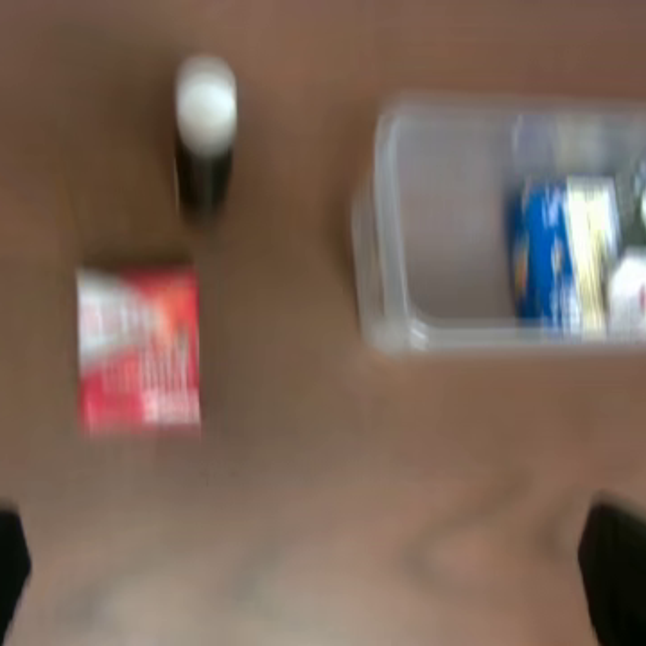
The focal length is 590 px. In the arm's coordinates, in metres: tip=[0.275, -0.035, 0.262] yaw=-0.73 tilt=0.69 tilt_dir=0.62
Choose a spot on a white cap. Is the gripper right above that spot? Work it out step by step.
White cap: at (207, 88)
Where the gripper would land: (205, 470)
Error right in the picture ≈ -0.013 m
Error up in the picture ≈ 0.184 m
Picture right, in the arm's axes = (cos(yaw), sin(yaw)) = (cos(-0.73), sin(-0.73)) = (0.745, -0.667)
Picture up, in the arm's axes = (-sin(yaw), cos(yaw)) = (0.667, 0.745)
Move = error right · picture right + error up · picture up = -0.013 · (0.745, -0.667) + 0.184 · (0.667, 0.745) = (0.113, 0.146) m
New position = tip + move = (0.275, -0.035) + (0.113, 0.146) = (0.388, 0.111) m
Length of the move = √(0.113² + 0.146²) = 0.185 m
Lined up (within 0.02 m)? 0.185 ≥ 0.02, so no
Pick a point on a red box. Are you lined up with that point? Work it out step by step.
Red box: at (135, 304)
Where the gripper would land: (205, 470)
Error right in the picture ≈ -0.046 m
Error up in the picture ≈ 0.094 m
Picture right, in the arm's axes = (cos(yaw), sin(yaw)) = (cos(-0.73), sin(-0.73)) = (0.745, -0.667)
Picture up, in the arm's axes = (-sin(yaw), cos(yaw)) = (0.667, 0.745)
Move = error right · picture right + error up · picture up = -0.046 · (0.745, -0.667) + 0.094 · (0.667, 0.745) = (0.028, 0.101) m
New position = tip + move = (0.275, -0.035) + (0.028, 0.101) = (0.303, 0.066) m
Length of the move = √(0.028² + 0.101²) = 0.105 m
Lined up (within 0.02 m)? 0.105 ≥ 0.02, so no
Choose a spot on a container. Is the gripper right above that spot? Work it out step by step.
Container: at (462, 149)
Where the gripper would land: (205, 470)
Error right in the picture ≈ 0.177 m
Error up in the picture ≈ 0.232 m
Picture right, in the arm's axes = (cos(yaw), sin(yaw)) = (cos(-0.73), sin(-0.73)) = (0.745, -0.667)
Picture up, in the arm's axes = (-sin(yaw), cos(yaw)) = (0.667, 0.745)
Move = error right · picture right + error up · picture up = 0.177 · (0.745, -0.667) + 0.232 · (0.667, 0.745) = (0.287, 0.055) m
New position = tip + move = (0.275, -0.035) + (0.287, 0.055) = (0.562, 0.020) m
Length of the move = √(0.287² + 0.055²) = 0.292 m
Lined up (within 0.02 m)? 0.292 ≥ 0.02, so no
